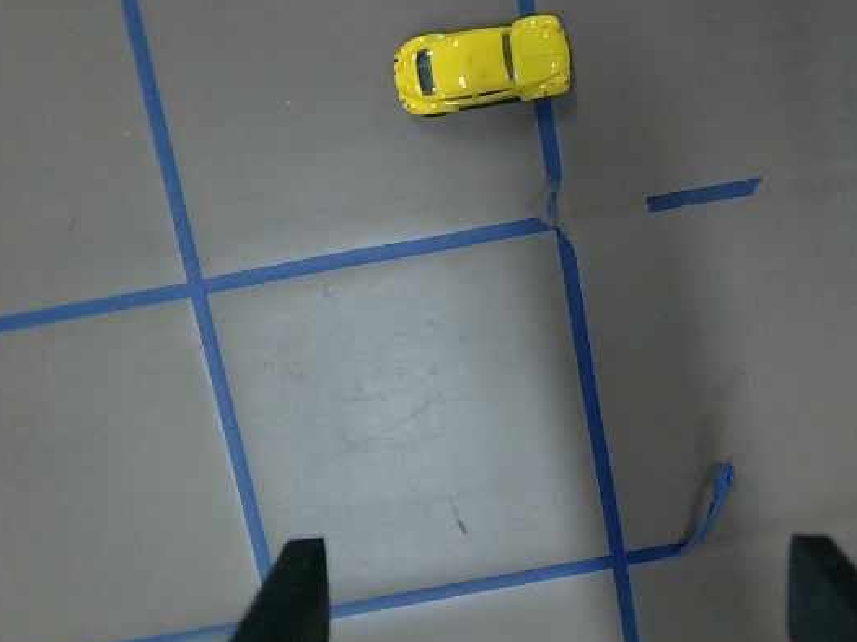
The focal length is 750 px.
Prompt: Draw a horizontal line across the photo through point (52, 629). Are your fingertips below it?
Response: no

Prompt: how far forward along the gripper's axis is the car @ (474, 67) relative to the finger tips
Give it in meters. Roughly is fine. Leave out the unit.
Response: 0.29

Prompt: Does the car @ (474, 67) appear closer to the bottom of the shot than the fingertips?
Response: no

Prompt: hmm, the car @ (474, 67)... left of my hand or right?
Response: left

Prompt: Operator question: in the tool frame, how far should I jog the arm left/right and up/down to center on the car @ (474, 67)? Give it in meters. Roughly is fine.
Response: 0.03 to the left, 0.15 up

